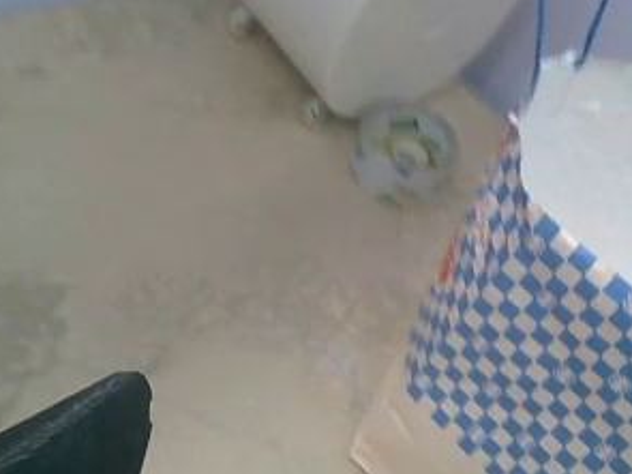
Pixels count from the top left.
Could you check which is nearer to the camera, the spot at pixel (x=58, y=97) or the bag seen at (x=543, y=378)?
Answer:
The bag seen at (x=543, y=378).
Checking: how far is the spot at pixel (x=9, y=69) from my camera right now? Roughly is fine.
Answer:
729mm.
camera to the spot at pixel (x=183, y=54) distance pls
Roughly is fine.
Answer:
802mm.
Distance of the spot at pixel (x=258, y=269) from the lens? Roughly is fine.
Answer:
683mm.
The spot at pixel (x=228, y=206) closer than 1000mm to the lens?
Answer:
Yes.
Checking: how far is the spot at pixel (x=178, y=112) from my camera right now? Roughly is fine.
Answer:
756mm.
How far away does the spot at pixel (x=93, y=352) sit from the point where this was shot? Roughly is fine.
Answer:
601mm.
